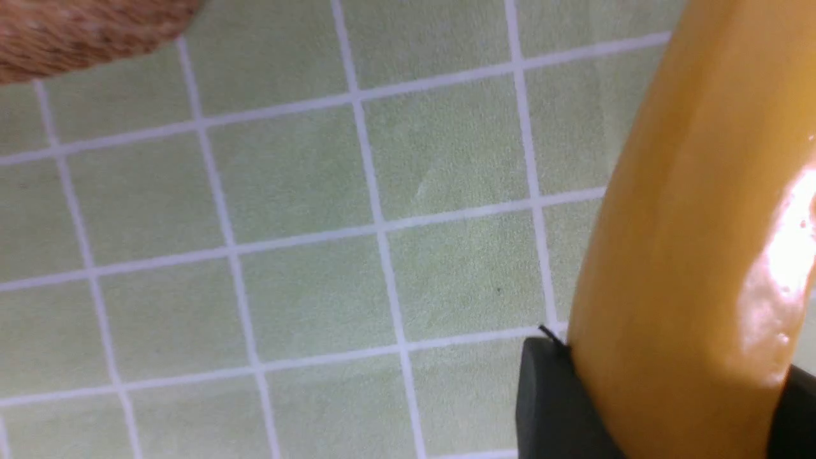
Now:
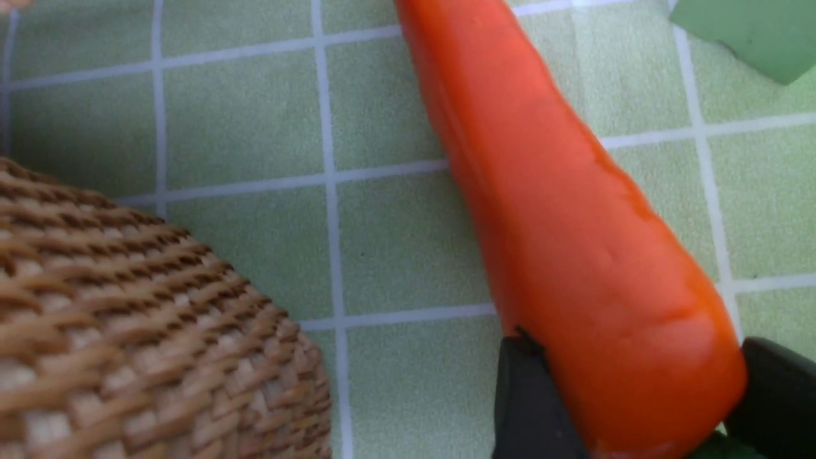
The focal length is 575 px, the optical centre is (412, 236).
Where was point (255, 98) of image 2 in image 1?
out of view
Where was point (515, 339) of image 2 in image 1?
on the gripper
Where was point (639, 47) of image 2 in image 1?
out of view
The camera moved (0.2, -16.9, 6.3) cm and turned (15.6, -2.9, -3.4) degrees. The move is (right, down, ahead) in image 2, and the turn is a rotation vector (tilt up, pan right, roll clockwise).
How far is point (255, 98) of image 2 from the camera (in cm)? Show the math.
Same point in image 1: out of view, so can't triangulate
Estimated depth ≈ 16.0 cm
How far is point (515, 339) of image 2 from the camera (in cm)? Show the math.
Same point in image 1: it moves with the camera, so can't triangulate
Estimated depth ≈ 11.3 cm
